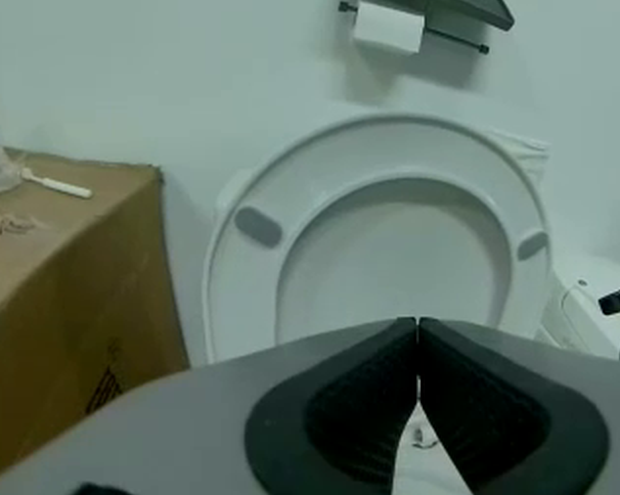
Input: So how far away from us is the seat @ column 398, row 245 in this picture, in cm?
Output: The depth is 26.5 centimetres.
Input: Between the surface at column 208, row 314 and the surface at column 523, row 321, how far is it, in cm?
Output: Approximately 34.4 centimetres.
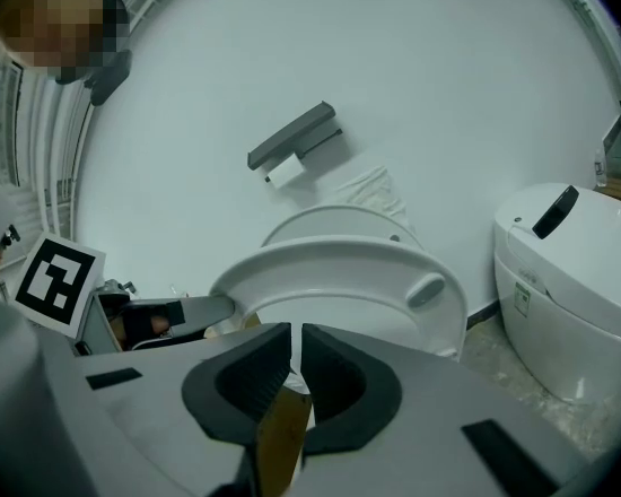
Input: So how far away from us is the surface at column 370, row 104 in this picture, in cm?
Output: The depth is 40.9 centimetres.
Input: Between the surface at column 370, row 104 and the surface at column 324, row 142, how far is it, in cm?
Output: Approximately 18.9 centimetres.
